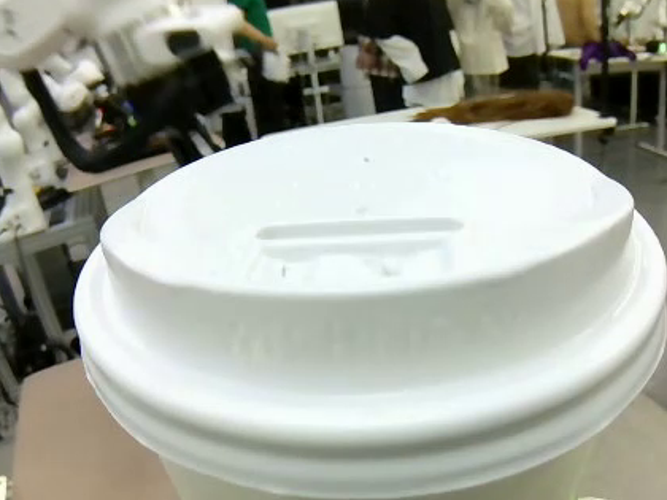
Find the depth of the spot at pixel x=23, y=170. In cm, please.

It's roughly 192 cm from the lens.

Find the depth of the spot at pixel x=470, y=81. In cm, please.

It's roughly 336 cm from the lens.

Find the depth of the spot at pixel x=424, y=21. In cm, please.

It's roughly 283 cm from the lens.

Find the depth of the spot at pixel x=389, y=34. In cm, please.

It's roughly 287 cm from the lens.

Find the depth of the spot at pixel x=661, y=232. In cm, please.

It's roughly 297 cm from the lens.

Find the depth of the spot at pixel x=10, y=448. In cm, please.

It's roughly 208 cm from the lens.

